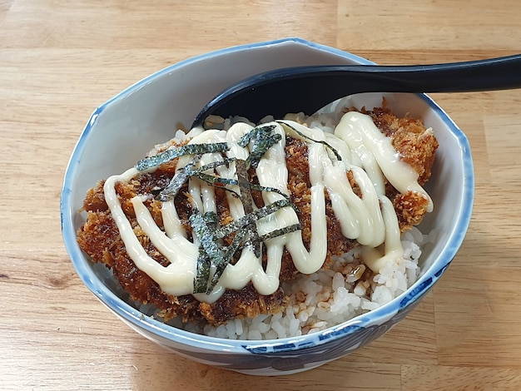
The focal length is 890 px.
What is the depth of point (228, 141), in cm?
36.8
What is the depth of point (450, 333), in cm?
37.0
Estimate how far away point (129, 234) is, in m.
0.34
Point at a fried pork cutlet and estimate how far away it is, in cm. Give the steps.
Location: (300, 192)
Endpoints: (92, 259), (429, 167)
Apparent size = √((429 − 92)² + (259 − 167)²) = 349 px
Physical size ≈ 13.5 cm
Depth = focal length × physical size ÷ apparent size = 890 × 13.5 ÷ 349 = 34.4 cm
